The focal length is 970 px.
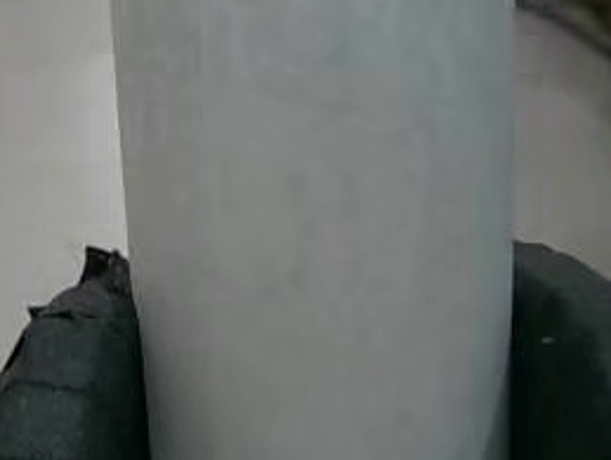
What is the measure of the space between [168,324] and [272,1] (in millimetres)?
29

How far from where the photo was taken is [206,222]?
76 millimetres

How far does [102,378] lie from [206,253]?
0.01 metres

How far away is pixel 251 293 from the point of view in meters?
0.07

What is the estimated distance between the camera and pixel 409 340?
0.250 feet

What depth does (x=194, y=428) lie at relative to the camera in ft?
0.27

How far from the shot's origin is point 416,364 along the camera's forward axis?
77mm

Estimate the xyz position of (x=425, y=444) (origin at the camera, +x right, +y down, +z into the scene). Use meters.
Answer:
(0.010, 0.017, 0.079)

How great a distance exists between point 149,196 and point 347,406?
24mm

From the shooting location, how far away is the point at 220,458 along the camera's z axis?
80 millimetres

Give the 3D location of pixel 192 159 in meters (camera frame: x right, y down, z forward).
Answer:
(-0.009, -0.006, 0.075)

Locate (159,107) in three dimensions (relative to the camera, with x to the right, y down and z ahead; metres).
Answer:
(-0.012, -0.010, 0.076)

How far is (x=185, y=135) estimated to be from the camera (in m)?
0.07

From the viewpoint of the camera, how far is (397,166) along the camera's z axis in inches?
2.87

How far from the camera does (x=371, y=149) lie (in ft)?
0.24
